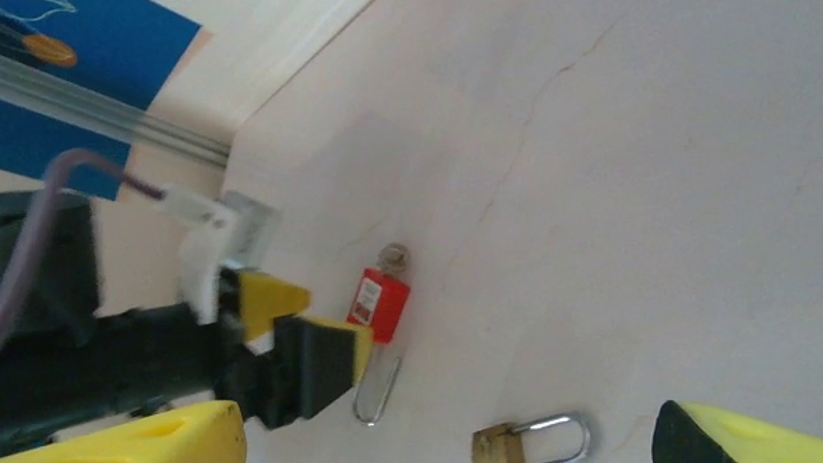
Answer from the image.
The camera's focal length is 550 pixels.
**If y coordinates were measured upward from the bottom edge of the photo, which of the red padlock @ (380, 300) or the brass padlock @ (497, 449) would have the smaller y?**
The brass padlock.

**Suppose the picture is drawn on a screen starting at its bottom row. Which shows up first, the brass padlock @ (497, 449) or the red padlock @ (380, 300)?**
The brass padlock.

